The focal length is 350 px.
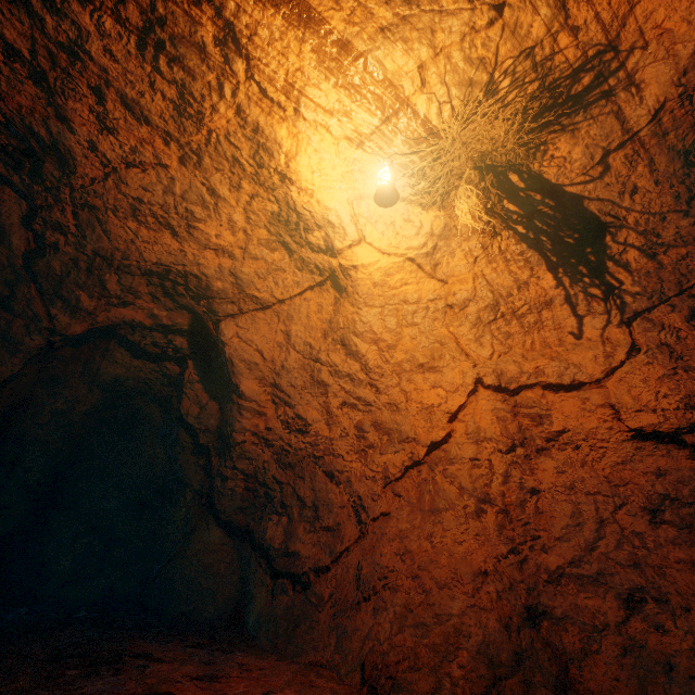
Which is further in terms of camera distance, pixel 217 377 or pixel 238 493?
pixel 217 377

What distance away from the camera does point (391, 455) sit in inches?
163

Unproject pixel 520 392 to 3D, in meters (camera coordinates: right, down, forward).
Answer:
(1.91, 0.50, 3.83)

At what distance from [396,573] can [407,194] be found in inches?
163

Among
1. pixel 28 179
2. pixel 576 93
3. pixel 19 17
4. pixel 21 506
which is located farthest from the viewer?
pixel 21 506

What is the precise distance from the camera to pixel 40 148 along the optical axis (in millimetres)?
3658

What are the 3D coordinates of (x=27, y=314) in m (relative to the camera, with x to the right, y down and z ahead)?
(-3.86, -0.40, 4.20)

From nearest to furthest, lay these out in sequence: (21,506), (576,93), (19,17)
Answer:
1. (19,17)
2. (576,93)
3. (21,506)

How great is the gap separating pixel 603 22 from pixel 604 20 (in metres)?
0.02

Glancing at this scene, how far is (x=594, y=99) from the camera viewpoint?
3.52m

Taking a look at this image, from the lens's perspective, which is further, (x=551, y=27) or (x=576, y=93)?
(x=576, y=93)

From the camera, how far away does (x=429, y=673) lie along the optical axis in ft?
7.52

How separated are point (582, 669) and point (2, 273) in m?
6.66

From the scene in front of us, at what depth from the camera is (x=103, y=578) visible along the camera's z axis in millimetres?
4805

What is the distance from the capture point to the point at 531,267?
4.21m

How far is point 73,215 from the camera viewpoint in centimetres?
407

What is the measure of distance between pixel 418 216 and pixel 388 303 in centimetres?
116

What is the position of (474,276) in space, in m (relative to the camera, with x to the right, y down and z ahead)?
(1.63, -0.92, 4.48)

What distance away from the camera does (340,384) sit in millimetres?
4801

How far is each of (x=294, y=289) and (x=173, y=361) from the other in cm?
225

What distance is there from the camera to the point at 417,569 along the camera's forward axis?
2943 millimetres

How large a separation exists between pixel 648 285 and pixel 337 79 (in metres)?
3.81

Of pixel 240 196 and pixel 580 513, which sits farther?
pixel 240 196
